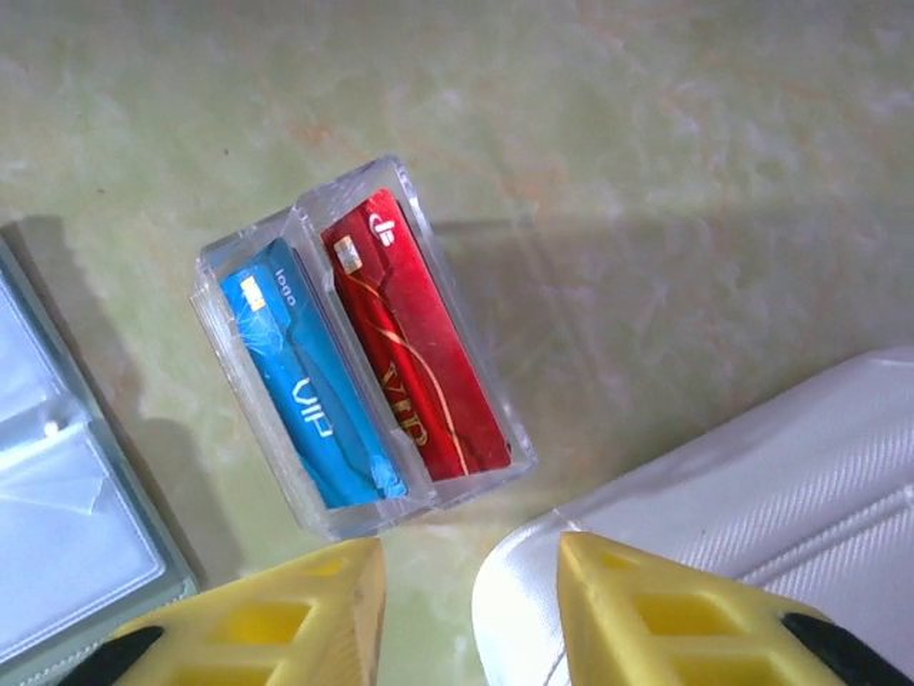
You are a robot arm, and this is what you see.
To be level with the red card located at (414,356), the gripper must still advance 0.09 meters.
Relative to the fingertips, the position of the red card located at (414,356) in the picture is higher.
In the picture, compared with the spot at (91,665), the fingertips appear higher.
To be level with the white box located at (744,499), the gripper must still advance 0.07 meters.
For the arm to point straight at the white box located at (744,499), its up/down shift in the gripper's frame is 0.05 meters down.
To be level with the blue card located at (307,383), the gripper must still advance 0.09 meters.
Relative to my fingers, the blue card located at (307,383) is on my left.
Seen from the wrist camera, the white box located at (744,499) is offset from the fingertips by 0.09 meters to the right.
